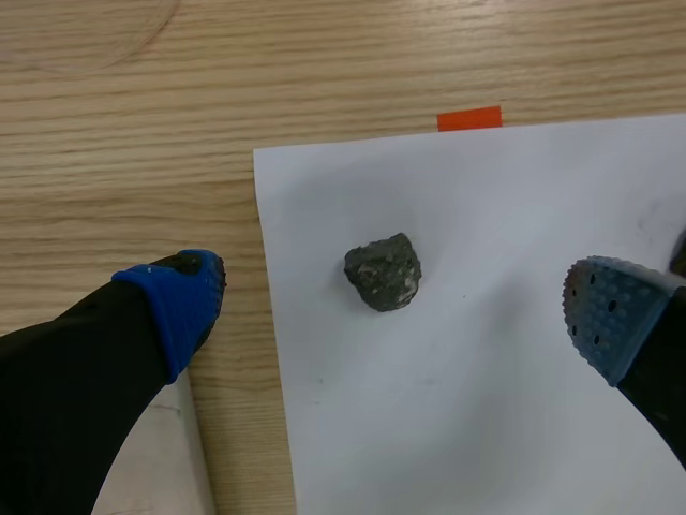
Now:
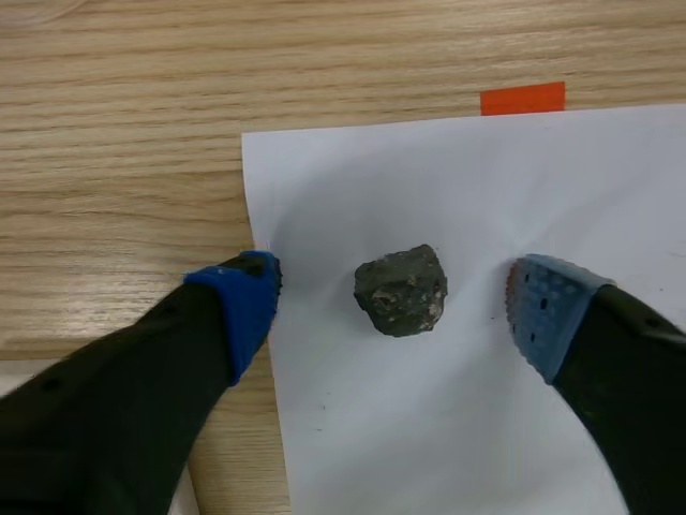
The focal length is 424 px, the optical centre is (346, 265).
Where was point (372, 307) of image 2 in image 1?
[358, 280]
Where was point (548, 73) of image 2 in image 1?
[487, 99]
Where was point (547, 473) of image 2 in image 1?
[515, 435]
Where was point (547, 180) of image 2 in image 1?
[493, 181]
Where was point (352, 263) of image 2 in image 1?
[341, 251]
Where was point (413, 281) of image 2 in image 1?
[390, 258]
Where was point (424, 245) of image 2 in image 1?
[400, 233]
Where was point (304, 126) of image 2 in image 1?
[301, 143]
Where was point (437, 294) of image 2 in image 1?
[411, 270]
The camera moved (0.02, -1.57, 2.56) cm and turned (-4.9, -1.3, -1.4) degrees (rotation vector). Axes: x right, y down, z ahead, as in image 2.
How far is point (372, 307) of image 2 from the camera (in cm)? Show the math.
Match in image 1: (358, 280)
Lens distortion: small
With the camera's turn undone = (358, 280) rotated by (4.9, 1.3, 1.4) degrees = (368, 244)
Disparity in y = 244 - 307 = -63 px
Pixels from centre = 244 - 265 = -21 px
Depth = (focal length * move down - pixels from centre * move ahead) / disparity = (424 * (-1.57) - (-21) * 2.56) / (-63) = (-665.68 - (-53.76)) / (-63) = -611.92 / (-63) = 9.7 cm
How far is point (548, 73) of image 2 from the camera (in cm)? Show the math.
Match in image 1: (487, 99)
Lens distortion: small
With the camera's turn undone = (487, 99) rotated by (4.9, 1.3, 1.4) degrees = (508, 58)
Disparity in x = 508 - 548 = -40 px
Pixels from centre = 508 - 346 = 162 px
Depth = (focal length * move right - pixels from centre * move ahead) / disparity = (424 * 0.02 - 162 * 2.56) / (-40) = (8.48 - 414.72) / (-40) = -406.24 / (-40) = 10.2 cm
